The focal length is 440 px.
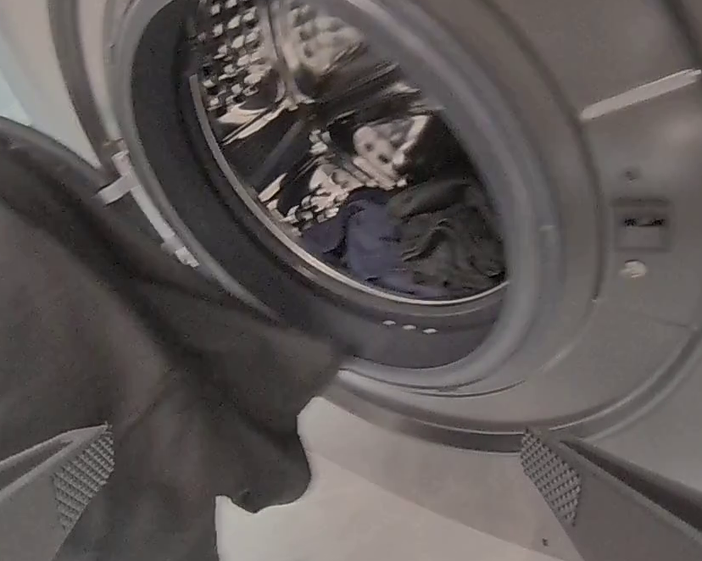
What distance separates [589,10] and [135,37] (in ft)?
0.774

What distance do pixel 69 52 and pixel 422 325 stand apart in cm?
35.9

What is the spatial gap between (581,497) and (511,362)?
160mm

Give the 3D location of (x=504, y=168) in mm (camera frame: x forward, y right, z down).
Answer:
(157, 58, -41)

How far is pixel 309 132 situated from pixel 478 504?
50.1 cm

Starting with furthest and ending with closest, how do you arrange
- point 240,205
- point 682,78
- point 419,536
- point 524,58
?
point 419,536, point 240,205, point 524,58, point 682,78

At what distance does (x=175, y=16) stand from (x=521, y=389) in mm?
311

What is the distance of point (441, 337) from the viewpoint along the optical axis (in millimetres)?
341

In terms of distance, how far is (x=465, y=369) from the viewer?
10.71 inches

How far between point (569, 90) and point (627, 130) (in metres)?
0.023

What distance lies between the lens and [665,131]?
11.6 centimetres

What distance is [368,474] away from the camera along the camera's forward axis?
0.580 metres

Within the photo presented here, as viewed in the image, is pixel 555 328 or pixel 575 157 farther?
pixel 555 328

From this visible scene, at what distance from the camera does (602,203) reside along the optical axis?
0.149 m

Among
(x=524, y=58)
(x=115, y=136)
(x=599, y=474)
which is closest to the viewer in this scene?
(x=599, y=474)

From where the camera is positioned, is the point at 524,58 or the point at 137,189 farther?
the point at 137,189

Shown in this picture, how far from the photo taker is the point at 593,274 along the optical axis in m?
0.172

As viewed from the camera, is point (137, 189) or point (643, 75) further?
point (137, 189)

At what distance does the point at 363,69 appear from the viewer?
492 millimetres

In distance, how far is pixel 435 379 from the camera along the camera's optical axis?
0.302 metres

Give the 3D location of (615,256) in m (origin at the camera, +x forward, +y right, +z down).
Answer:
(0.160, 0.103, -0.007)

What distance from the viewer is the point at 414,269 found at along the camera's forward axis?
1.274ft

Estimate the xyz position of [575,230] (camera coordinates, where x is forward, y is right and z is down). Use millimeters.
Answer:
(162, 87, -17)
